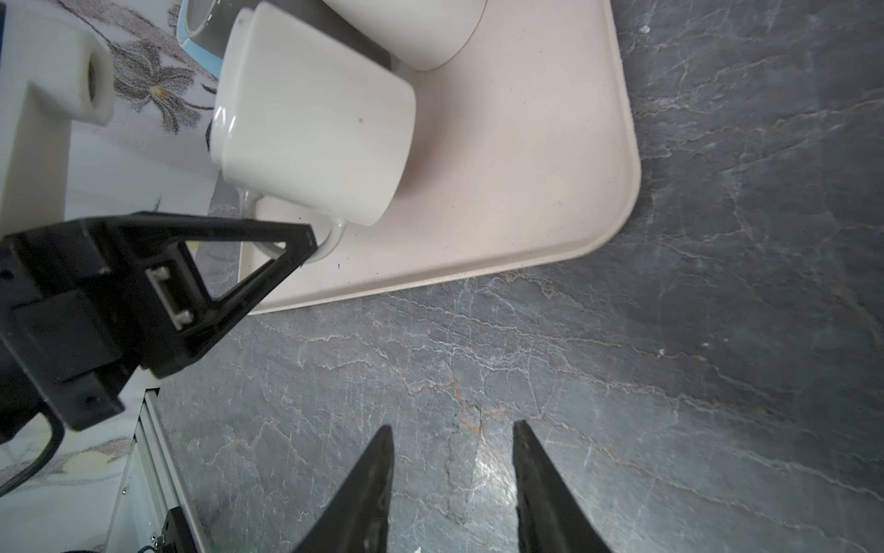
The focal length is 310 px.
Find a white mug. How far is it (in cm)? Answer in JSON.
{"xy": [314, 114], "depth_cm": 14.3}
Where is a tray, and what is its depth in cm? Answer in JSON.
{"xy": [517, 192], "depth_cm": 18.0}
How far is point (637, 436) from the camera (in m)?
0.135
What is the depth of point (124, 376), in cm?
12.2
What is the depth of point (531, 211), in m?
0.173
